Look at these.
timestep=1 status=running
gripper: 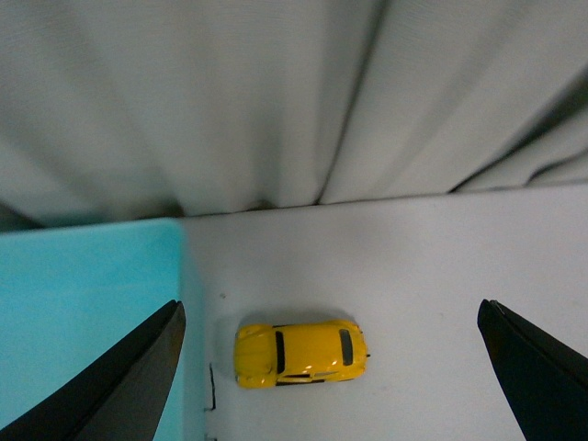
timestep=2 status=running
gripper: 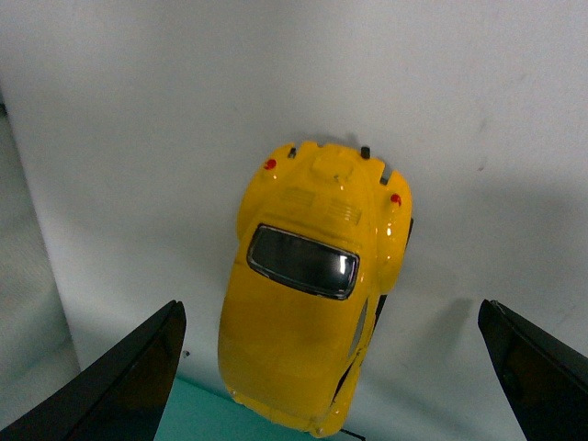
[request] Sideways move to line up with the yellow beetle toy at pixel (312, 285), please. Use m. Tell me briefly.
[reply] Roughly 0.005 meters to the left.
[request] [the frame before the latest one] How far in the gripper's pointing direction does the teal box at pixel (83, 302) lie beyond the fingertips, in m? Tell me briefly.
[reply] 0.153 meters ahead.
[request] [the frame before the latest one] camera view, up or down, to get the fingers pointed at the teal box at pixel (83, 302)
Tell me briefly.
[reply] Down from the camera's view.
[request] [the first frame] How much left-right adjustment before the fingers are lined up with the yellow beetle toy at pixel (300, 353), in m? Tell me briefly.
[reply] Estimate: 0.004 meters to the left.
